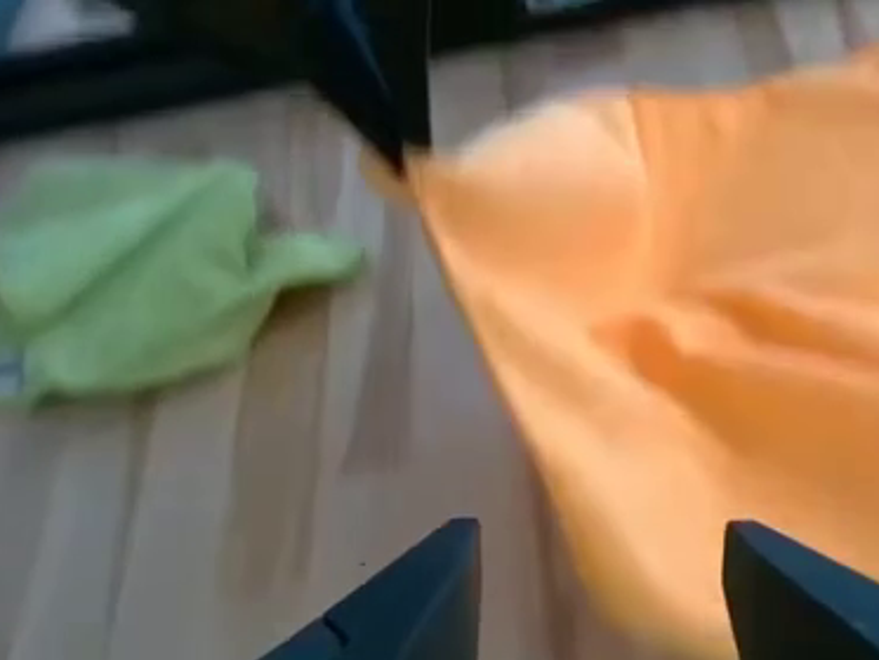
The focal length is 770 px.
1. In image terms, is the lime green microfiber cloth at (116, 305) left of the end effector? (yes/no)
Yes.
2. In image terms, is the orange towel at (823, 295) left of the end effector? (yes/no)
No.
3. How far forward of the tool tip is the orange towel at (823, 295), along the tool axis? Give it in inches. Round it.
About 9 in.
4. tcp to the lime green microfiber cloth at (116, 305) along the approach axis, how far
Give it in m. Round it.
About 0.28 m.
